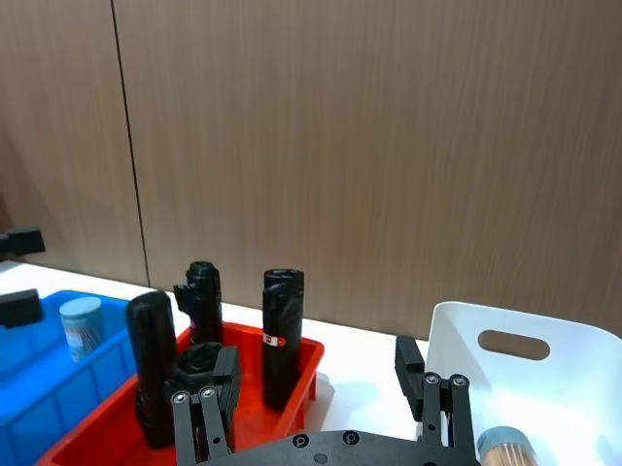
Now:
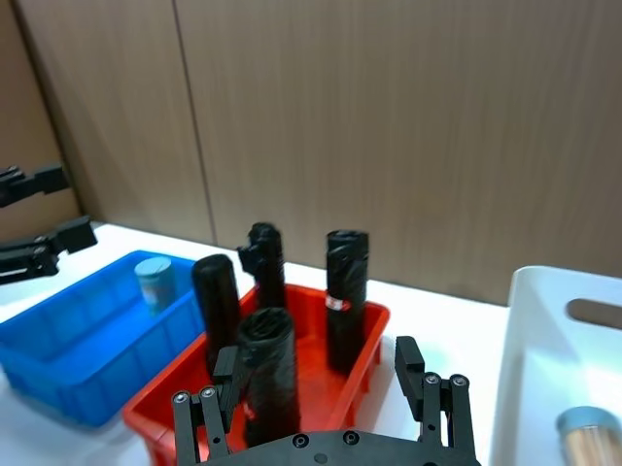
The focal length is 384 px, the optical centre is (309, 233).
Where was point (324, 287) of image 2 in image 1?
[260, 325]
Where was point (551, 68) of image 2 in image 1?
[457, 131]
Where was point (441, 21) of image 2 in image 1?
[367, 86]
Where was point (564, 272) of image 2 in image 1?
[474, 306]
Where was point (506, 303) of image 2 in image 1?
[428, 337]
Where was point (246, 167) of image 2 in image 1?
[184, 207]
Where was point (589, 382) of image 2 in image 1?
[499, 406]
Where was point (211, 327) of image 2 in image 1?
[144, 367]
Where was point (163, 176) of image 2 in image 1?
[95, 213]
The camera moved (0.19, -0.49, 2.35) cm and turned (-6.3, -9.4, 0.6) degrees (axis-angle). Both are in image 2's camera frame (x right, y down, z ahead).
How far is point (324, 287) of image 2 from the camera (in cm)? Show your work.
In image 1: (260, 325)
Lens distortion: small
Without the rotation = (260, 325) rotated by (6.3, 9.4, -0.6) degrees = (324, 281)
Shift in y = 281 - 287 = -6 px, too small to triangulate
Depth by eye ~ 61.6 cm
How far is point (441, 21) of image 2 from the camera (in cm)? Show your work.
In image 1: (367, 86)
Lens distortion: small
Without the rotation = (367, 86) rotated by (6.3, 9.4, -0.6) degrees = (437, 27)
Shift in y = 27 - 21 = 6 px, too small to triangulate
Depth by eye ~ 44.0 cm
